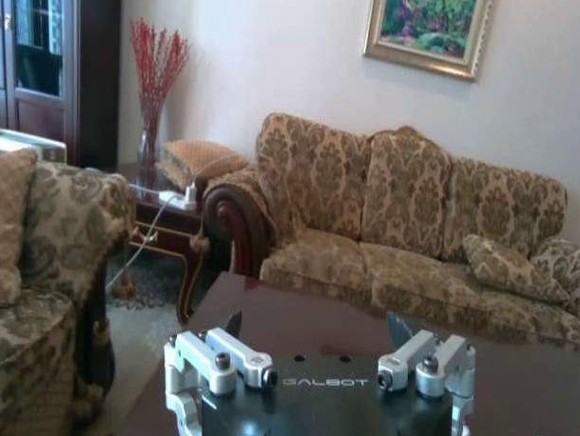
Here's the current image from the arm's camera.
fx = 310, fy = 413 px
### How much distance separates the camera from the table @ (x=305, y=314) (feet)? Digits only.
3.0

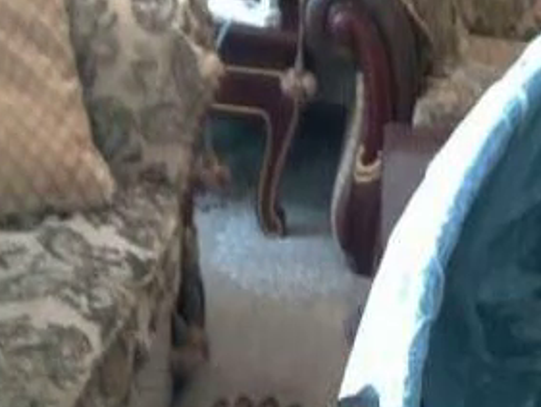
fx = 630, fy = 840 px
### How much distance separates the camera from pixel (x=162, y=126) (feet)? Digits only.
3.9

